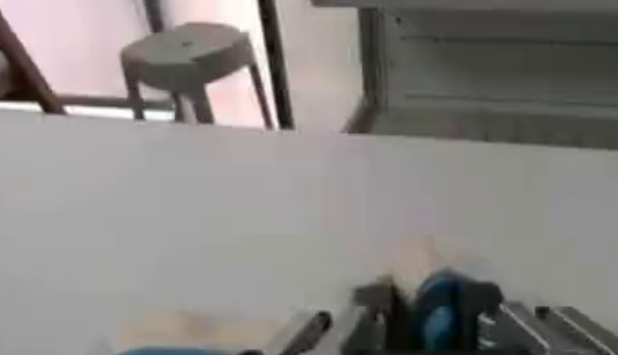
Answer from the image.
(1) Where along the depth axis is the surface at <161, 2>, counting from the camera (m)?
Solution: 1.699 m
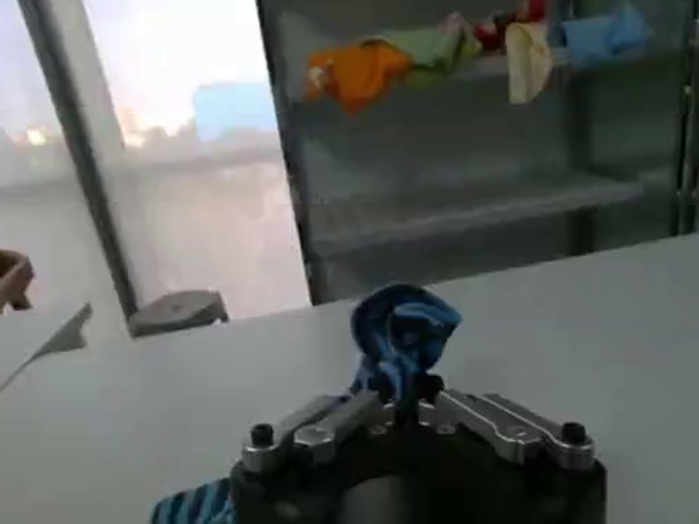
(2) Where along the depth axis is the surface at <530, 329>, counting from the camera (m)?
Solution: 0.484 m
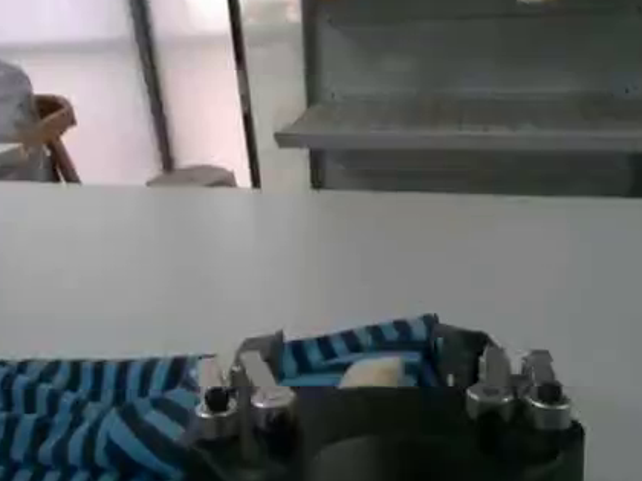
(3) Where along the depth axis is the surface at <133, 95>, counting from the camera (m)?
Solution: 1.944 m
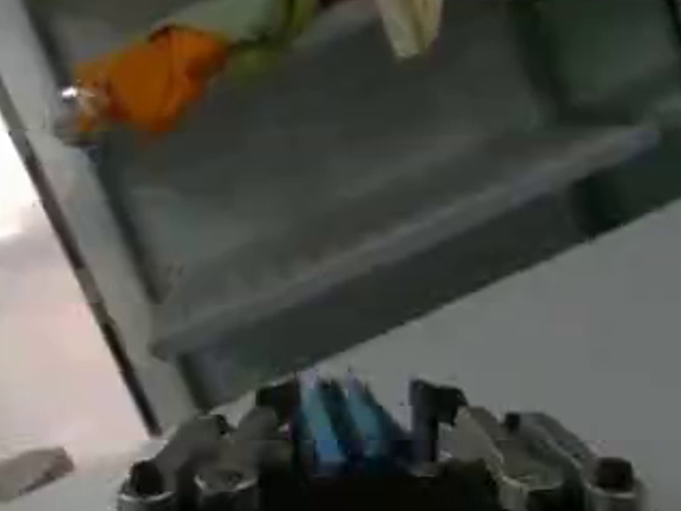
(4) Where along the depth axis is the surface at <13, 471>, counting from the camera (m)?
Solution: 1.502 m
